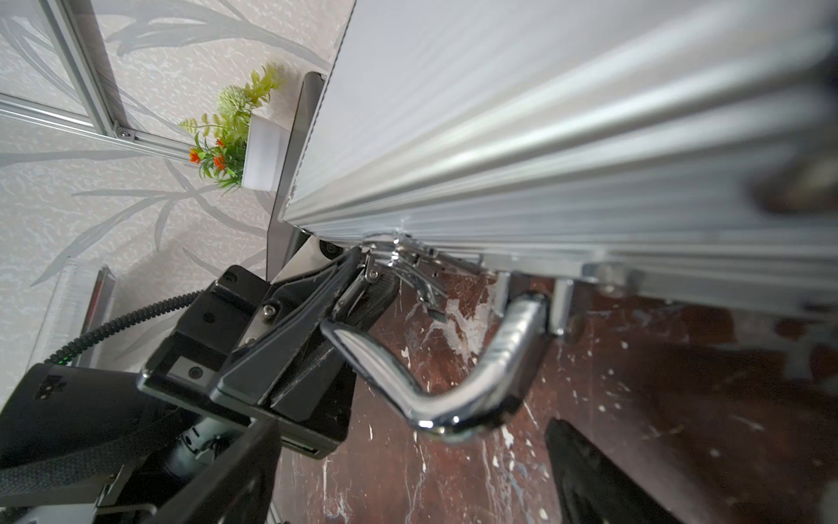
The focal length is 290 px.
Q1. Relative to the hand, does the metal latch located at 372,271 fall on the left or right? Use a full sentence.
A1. Horizontally, the metal latch located at 372,271 is offset from the gripper to the left.

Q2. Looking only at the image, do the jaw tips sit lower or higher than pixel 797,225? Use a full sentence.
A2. In the image, the jaw tips appear lower than pixel 797,225.

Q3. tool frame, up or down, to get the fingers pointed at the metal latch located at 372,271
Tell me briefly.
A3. Shift up.

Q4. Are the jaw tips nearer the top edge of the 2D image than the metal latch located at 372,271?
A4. No.

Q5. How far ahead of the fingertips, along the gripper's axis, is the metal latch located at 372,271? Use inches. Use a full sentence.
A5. Measured along the approach axis, the fingertips are short of the metal latch located at 372,271 by 2.1 inches.

